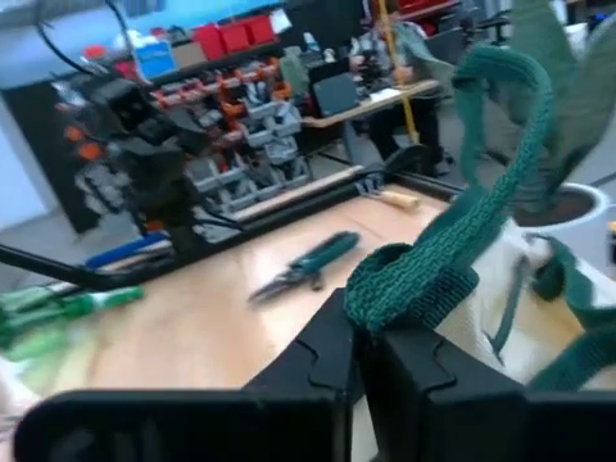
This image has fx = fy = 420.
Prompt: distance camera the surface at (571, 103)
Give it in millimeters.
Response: 266 millimeters

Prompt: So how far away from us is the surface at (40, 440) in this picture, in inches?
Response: 1.4 inches

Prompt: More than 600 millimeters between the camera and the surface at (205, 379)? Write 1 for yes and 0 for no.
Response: 0

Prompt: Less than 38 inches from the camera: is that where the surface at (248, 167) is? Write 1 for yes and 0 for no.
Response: 0

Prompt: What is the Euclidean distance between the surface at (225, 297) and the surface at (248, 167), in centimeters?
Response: 183.4 centimeters

